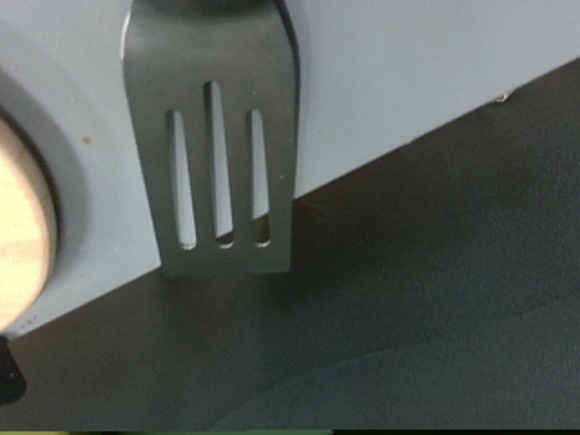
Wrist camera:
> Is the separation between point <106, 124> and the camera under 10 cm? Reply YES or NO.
NO.
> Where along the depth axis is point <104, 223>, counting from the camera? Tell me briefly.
Somewhere near 17.0 cm.
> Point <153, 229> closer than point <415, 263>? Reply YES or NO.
YES.
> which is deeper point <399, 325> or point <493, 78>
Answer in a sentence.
Point <399, 325> is further.
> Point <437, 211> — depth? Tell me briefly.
Looks like 34.4 cm.
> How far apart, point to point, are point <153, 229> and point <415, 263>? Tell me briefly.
Roughly 19.4 cm.
